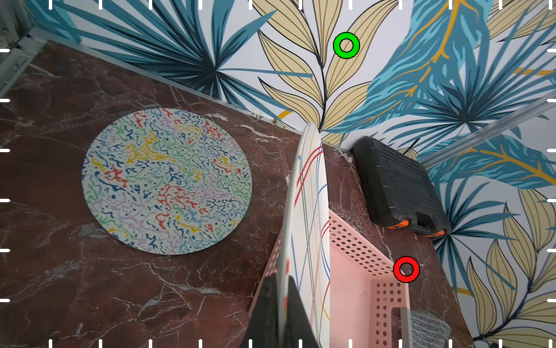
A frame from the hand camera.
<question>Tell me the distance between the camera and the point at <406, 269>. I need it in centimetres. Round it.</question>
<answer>58</answer>
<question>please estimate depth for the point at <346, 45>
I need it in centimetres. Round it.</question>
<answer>42</answer>
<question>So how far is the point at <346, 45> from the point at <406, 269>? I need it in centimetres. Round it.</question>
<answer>59</answer>
